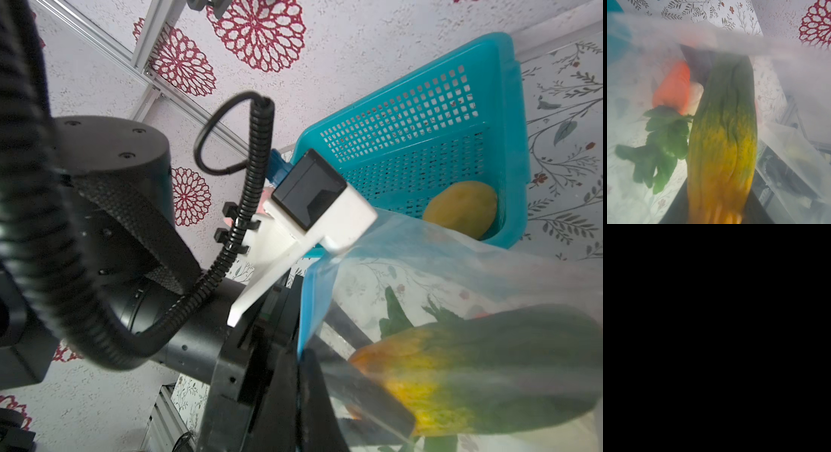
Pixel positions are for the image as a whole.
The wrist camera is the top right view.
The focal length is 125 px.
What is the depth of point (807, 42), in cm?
41.3
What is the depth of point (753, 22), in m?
0.394
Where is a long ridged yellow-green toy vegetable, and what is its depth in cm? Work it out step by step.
Pixel: (721, 135)
Endpoints: (689, 138), (757, 141)
Size in the image = √((757 − 689)² + (141 − 138)²) = 68 px
Physical size ≈ 4.2 cm
Depth = focal length × physical size / size in the image = 125 × 4.2 / 68 = 7.7 cm
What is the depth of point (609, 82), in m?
0.193
